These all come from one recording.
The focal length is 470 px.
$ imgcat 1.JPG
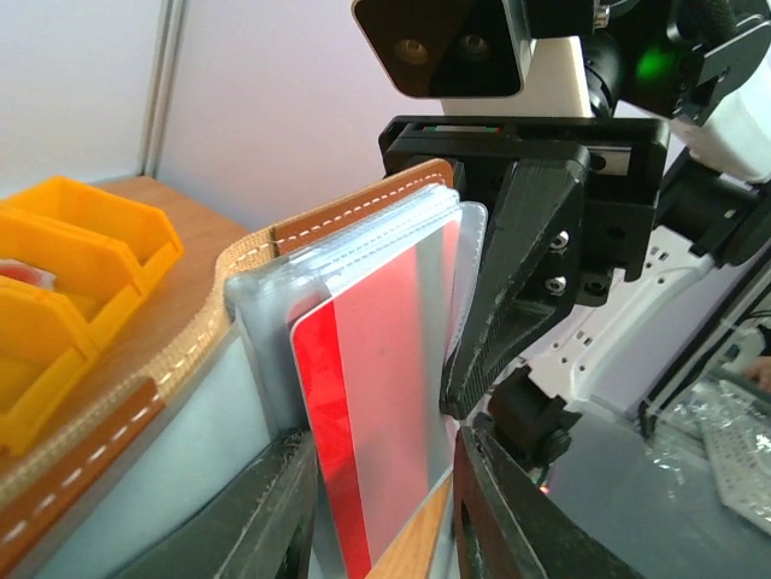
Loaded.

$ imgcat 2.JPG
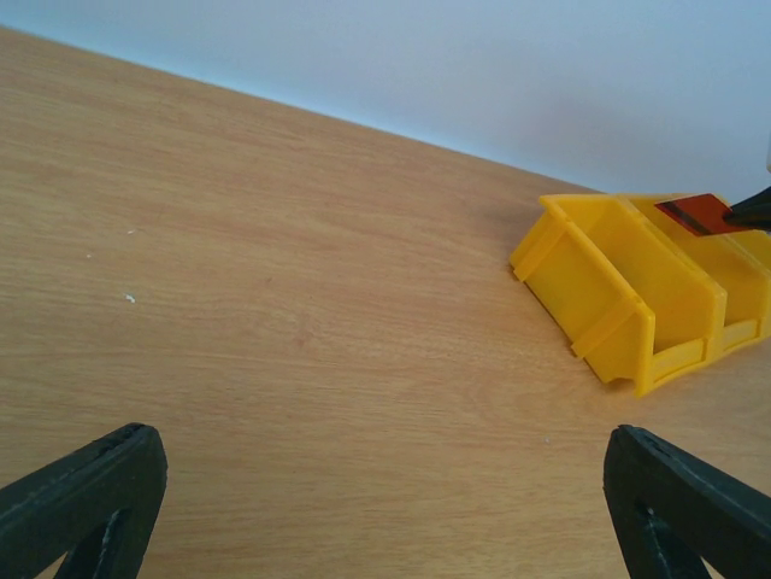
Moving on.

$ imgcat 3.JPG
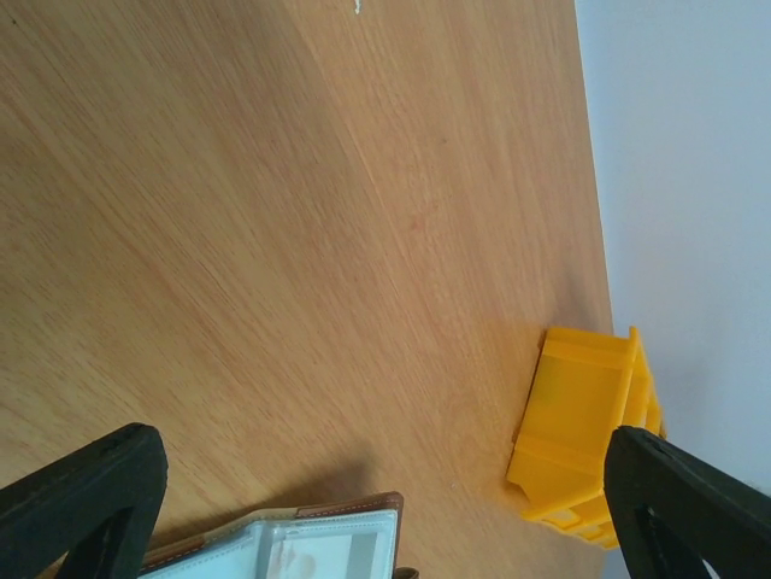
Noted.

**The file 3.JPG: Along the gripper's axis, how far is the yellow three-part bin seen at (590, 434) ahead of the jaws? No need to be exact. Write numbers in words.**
Twenty-two centimetres.

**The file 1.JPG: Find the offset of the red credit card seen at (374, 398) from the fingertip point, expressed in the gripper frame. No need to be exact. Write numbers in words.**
Left by zero centimetres, up by one centimetre, forward by one centimetre.

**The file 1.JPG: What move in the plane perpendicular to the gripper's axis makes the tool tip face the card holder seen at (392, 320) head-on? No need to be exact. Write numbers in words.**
Right by zero centimetres, up by two centimetres.

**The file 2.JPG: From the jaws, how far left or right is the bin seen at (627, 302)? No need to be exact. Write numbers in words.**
Right by eighteen centimetres.

